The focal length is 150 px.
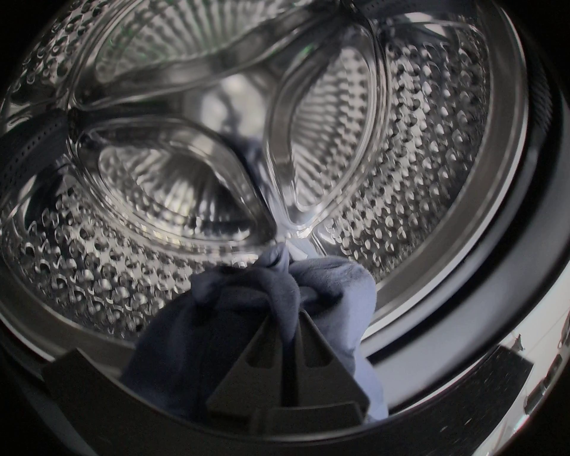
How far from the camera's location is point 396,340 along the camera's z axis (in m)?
0.091

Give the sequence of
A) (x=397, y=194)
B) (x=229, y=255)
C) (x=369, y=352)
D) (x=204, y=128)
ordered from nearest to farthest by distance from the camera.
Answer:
(x=369, y=352)
(x=204, y=128)
(x=397, y=194)
(x=229, y=255)

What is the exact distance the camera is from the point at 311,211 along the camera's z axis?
0.328m

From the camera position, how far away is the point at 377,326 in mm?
105

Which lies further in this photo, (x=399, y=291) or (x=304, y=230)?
(x=304, y=230)

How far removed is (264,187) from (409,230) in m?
0.231

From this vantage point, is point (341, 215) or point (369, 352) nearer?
point (369, 352)

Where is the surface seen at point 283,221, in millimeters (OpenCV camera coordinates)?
(-1, -13, 306)

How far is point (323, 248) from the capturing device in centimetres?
31.3

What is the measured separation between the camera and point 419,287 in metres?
0.094

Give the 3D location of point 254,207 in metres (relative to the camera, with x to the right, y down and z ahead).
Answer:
(-0.051, -0.034, 0.265)

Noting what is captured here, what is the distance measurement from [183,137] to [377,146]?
0.302 metres

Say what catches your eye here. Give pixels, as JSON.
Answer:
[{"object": "steel drum", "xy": [177, 178]}, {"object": "blue garment", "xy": [237, 320]}]

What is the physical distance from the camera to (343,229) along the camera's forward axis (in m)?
0.291

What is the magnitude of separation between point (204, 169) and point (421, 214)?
319 mm

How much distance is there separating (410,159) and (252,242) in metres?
0.313

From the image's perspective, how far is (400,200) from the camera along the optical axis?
0.201 meters

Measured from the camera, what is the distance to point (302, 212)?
1.043 ft
